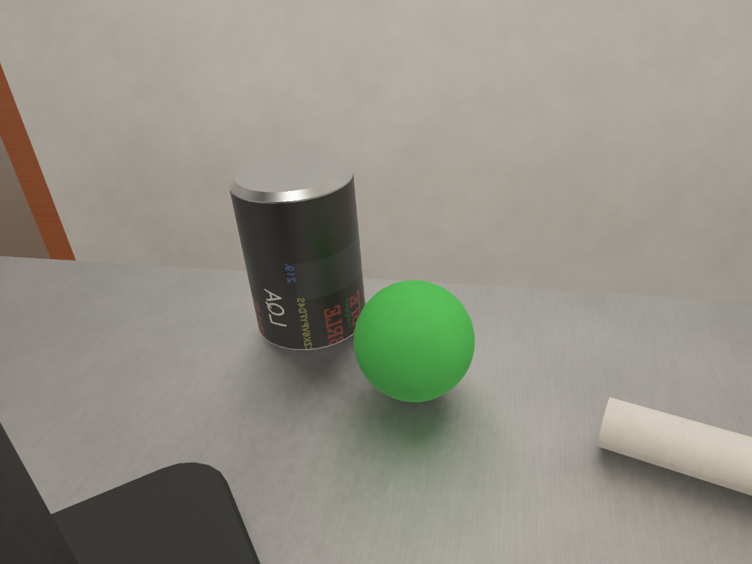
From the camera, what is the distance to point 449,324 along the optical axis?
296 mm

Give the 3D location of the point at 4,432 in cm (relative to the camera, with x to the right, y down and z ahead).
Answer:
(-9.9, 4.0, 15.5)

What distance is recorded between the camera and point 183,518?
26.1 cm

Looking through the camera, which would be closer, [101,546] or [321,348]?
[101,546]

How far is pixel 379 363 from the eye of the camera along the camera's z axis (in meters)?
0.297

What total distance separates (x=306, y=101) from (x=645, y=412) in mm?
406

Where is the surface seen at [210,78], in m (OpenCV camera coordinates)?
(-0.158, -0.194, 0.558)

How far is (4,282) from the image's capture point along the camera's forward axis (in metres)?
0.482

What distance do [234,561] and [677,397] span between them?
242 mm

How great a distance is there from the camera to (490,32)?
1.583 ft

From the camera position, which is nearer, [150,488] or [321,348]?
[150,488]

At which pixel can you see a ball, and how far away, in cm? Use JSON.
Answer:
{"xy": [414, 341], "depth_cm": 29.0}

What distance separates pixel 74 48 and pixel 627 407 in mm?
586

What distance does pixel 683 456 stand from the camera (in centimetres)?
26.2

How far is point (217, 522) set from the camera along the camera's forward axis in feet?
0.847

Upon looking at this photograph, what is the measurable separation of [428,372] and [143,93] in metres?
0.453

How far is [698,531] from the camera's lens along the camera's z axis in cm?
25.0

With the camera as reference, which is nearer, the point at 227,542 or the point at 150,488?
the point at 227,542
